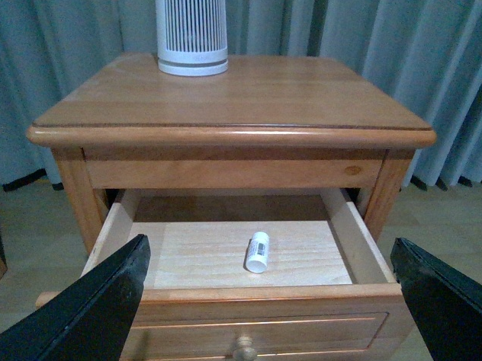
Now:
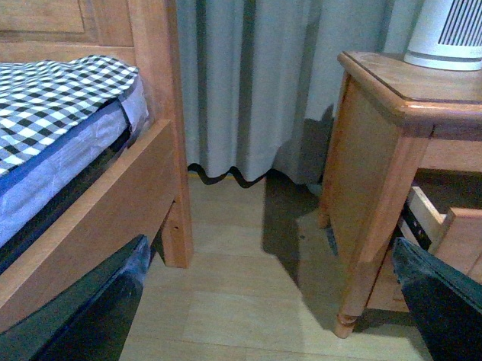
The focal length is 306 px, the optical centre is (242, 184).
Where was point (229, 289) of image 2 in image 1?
hidden
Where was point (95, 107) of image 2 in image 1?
out of view
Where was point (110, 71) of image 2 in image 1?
out of view
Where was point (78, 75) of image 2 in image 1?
out of view
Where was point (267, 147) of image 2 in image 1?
hidden
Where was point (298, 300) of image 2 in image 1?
hidden
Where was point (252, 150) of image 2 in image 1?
hidden
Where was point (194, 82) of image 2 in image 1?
hidden
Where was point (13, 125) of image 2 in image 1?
out of view
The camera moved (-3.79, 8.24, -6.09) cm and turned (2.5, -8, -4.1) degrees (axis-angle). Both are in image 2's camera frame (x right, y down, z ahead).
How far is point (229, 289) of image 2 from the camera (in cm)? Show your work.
Same point in image 1: hidden, so can't triangulate
Depth by eye ≈ 69.6 cm
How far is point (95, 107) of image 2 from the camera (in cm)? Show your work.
Same point in image 1: out of view, so can't triangulate
Depth by eye ≈ 35.5 cm
